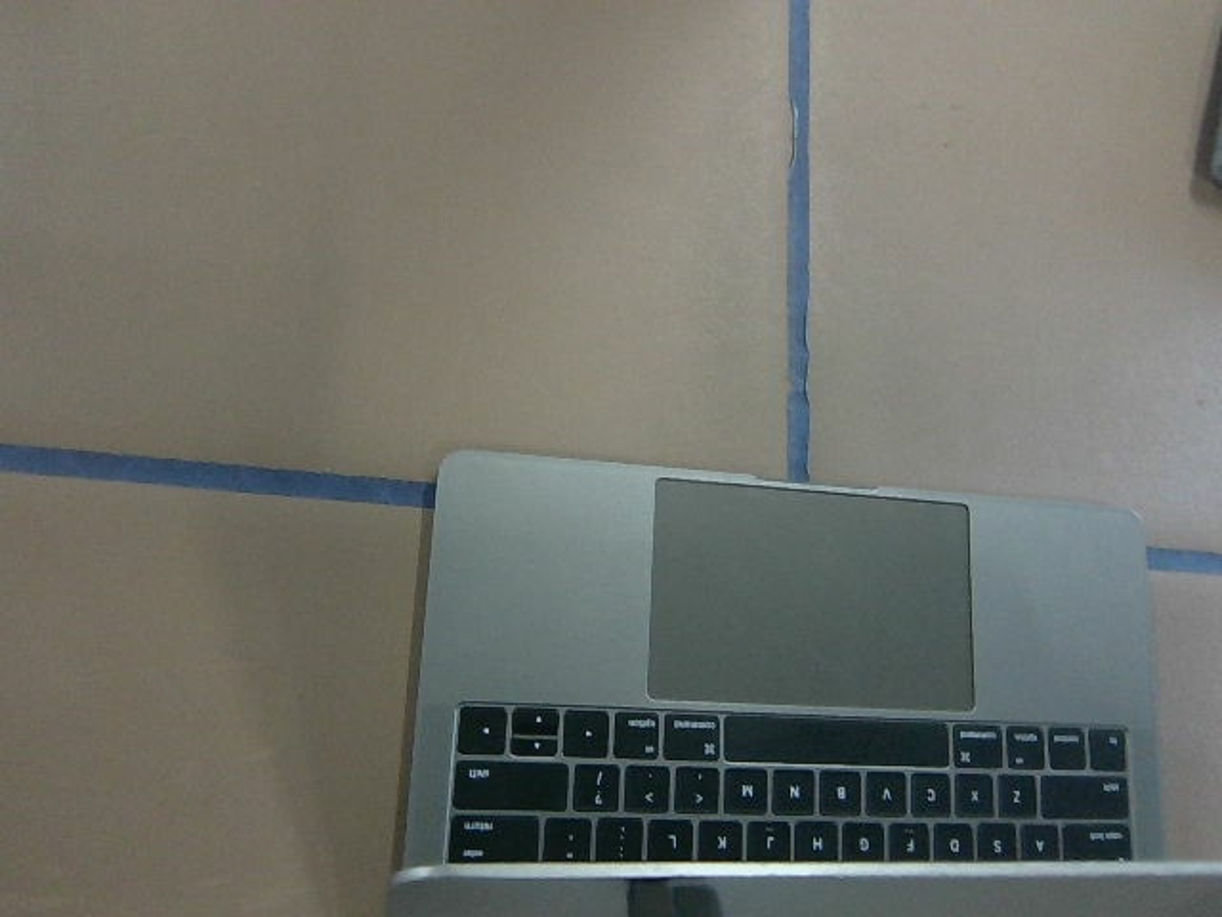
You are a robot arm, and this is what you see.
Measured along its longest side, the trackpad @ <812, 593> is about 13.6 cm.
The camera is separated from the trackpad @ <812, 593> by 35.7 cm.
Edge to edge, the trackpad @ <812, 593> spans 8.5 cm.
